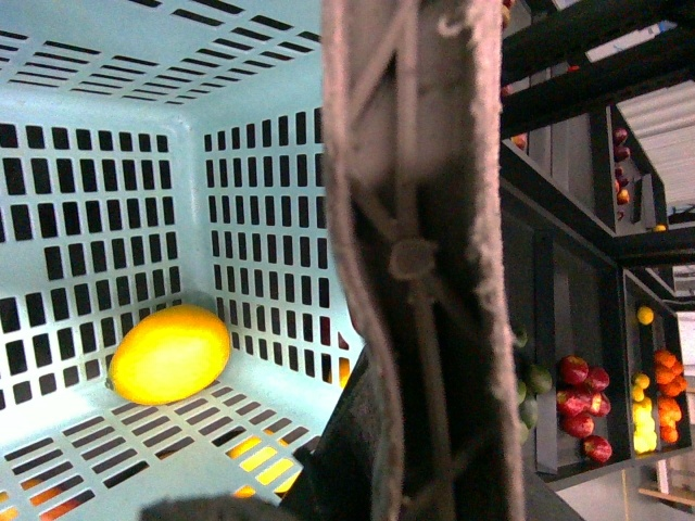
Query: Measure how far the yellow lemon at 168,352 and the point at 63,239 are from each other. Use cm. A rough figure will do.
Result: 10
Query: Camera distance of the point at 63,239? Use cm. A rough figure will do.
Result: 27
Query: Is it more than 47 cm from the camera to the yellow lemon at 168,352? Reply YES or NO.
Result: NO
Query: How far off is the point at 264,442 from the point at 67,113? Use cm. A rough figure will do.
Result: 24
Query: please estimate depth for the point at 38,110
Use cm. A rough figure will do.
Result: 26
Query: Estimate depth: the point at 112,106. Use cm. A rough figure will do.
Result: 28
